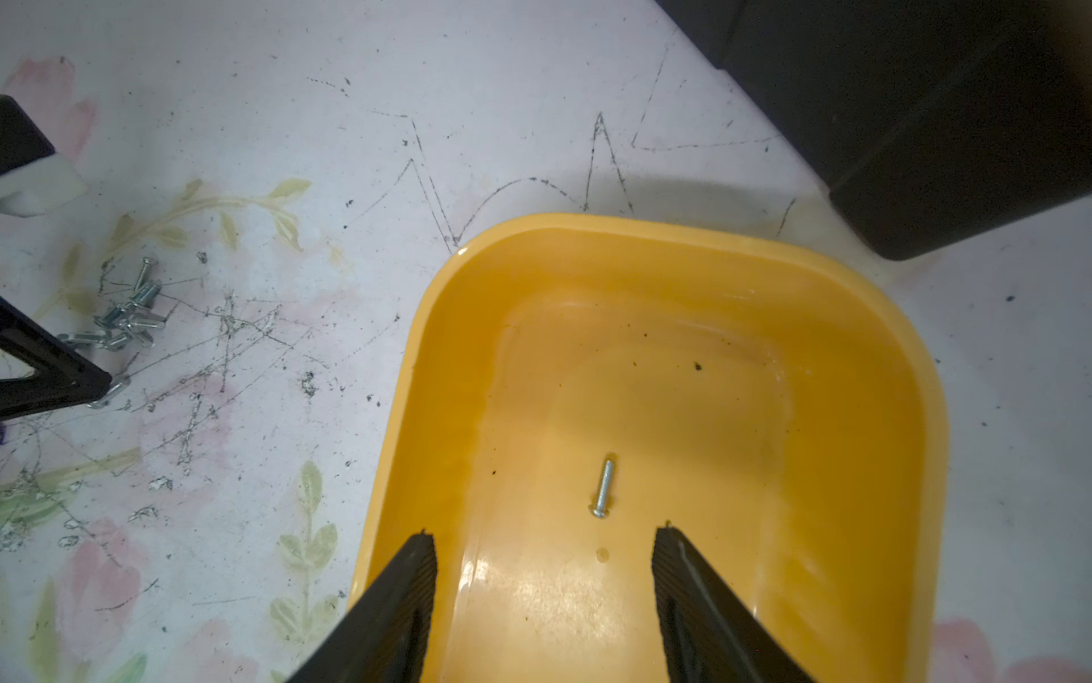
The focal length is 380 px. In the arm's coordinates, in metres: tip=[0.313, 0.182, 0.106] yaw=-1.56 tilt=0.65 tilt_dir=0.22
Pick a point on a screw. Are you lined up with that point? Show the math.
Screw: pixel (597, 508)
Spot straight below the gripper: (571, 483)
Gap right in the picture ≈ 0.012 m
Gap up in the picture ≈ -0.008 m
Picture right, in the arm's axes = (cos(yaw), sin(yaw)) = (cos(-1.56), sin(-1.56)) = (0.011, -1.000)
Picture up, in the arm's axes = (-sin(yaw), cos(yaw)) = (1.000, 0.011)
Move = gap right × picture right + gap up × picture up = 0.012 × (0.011, -1.000) + (-0.008) × (1.000, 0.011) = (-0.008, -0.012) m
Goal = tip + move = (0.313, 0.182) + (-0.008, -0.012) = (0.305, 0.170) m
Distance to move = √((-0.008)² + (-0.012)²) = 0.014 m
Lined up (within 0.02 m)? 0.014 < 0.02, so yes
